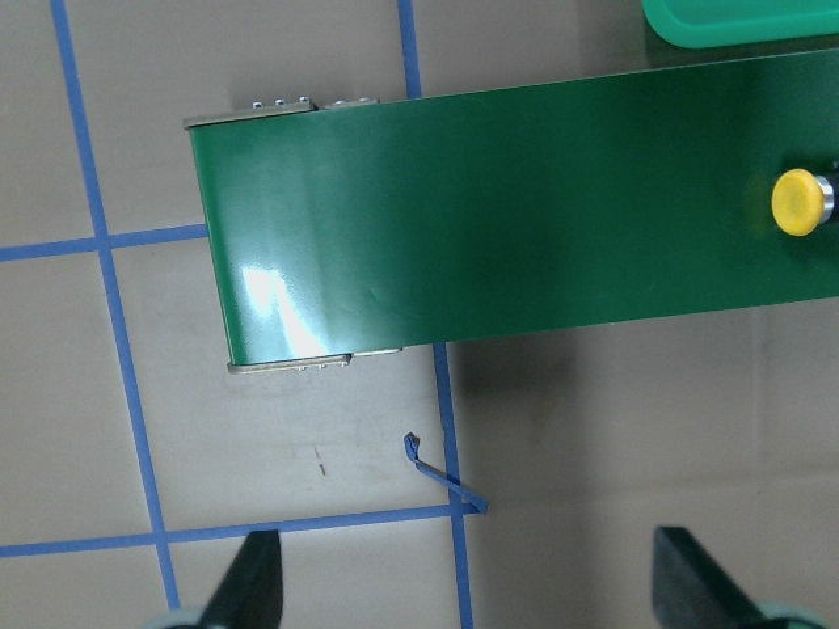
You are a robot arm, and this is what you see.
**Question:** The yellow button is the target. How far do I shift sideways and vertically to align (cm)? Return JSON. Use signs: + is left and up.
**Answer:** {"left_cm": -20, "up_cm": 11}

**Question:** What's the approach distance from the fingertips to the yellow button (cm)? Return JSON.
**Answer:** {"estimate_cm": 20}

